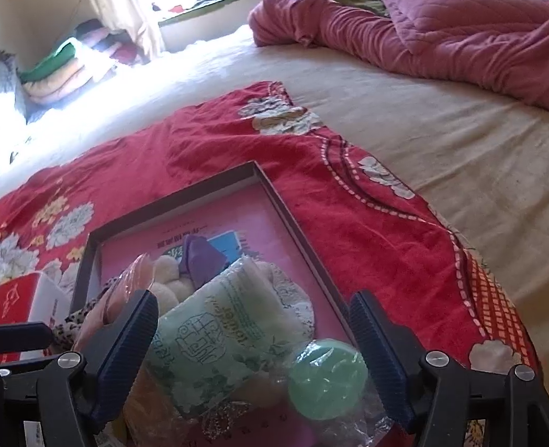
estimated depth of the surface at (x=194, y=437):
178mm
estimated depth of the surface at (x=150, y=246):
346mm
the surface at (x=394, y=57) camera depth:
549mm
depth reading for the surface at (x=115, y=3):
1916mm
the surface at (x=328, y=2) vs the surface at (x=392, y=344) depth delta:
685mm
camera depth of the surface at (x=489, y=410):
63mm
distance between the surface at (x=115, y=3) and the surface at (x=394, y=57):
2481mm
